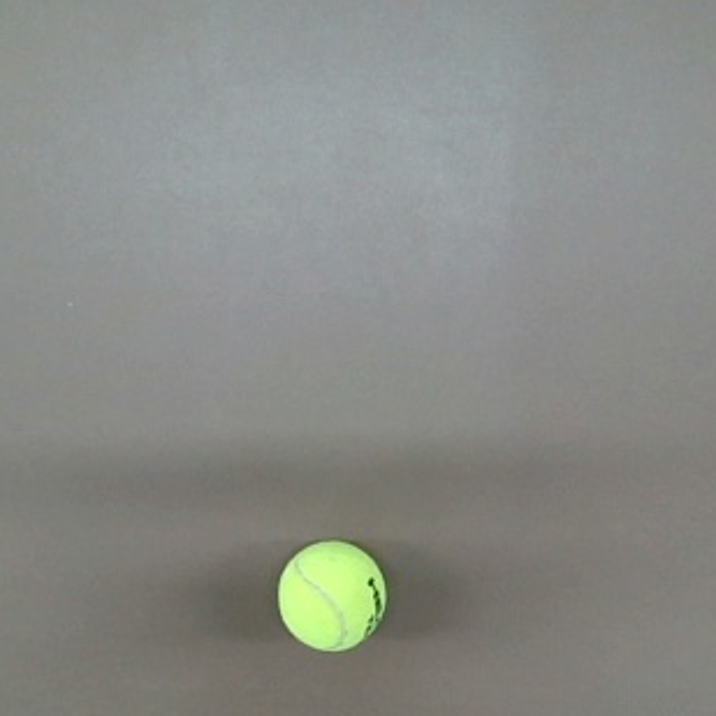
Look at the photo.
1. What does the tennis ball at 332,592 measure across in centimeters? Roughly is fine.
around 6 cm
